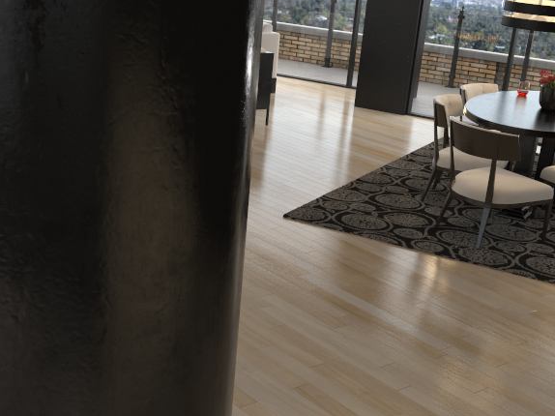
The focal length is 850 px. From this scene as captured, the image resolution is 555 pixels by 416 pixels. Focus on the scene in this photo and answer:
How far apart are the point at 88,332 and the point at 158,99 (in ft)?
1.03

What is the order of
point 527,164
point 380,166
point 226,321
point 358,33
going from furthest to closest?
point 358,33 > point 380,166 > point 527,164 > point 226,321

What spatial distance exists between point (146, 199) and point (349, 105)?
9.67 m

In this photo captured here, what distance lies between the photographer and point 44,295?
1.06 metres

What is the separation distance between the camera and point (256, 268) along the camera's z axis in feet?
16.7

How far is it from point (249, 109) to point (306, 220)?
4834mm

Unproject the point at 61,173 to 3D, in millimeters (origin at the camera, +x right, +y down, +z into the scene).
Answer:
(-259, -41, 1025)

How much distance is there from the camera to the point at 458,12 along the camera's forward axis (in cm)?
985

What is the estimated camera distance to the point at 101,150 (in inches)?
40.6

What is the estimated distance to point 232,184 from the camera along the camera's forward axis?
1.18 meters

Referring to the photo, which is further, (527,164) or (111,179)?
(527,164)

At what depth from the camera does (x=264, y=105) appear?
29.4 feet

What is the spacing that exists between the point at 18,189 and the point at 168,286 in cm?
24

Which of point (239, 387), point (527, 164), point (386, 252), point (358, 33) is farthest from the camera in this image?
point (358, 33)

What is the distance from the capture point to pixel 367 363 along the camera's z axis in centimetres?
402

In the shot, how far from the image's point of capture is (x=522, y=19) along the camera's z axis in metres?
5.71

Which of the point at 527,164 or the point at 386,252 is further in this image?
the point at 527,164

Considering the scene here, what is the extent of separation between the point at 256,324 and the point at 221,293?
3132 millimetres

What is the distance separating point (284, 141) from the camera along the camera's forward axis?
27.6 ft

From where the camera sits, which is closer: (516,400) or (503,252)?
(516,400)

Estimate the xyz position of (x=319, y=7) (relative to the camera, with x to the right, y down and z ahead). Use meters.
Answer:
(0.57, -2.74, 11.94)

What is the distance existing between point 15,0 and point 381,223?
524 cm

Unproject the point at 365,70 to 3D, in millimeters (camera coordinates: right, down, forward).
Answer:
(1049, -1647, 10421)
